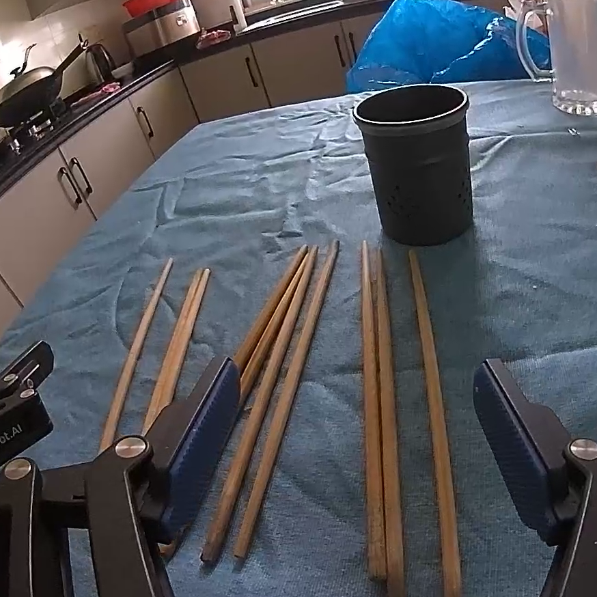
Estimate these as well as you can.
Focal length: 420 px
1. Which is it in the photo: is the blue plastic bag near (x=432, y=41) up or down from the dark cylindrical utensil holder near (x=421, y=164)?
up
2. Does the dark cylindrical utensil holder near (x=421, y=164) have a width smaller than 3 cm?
no
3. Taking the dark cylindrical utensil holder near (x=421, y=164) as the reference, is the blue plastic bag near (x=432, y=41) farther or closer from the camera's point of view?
farther
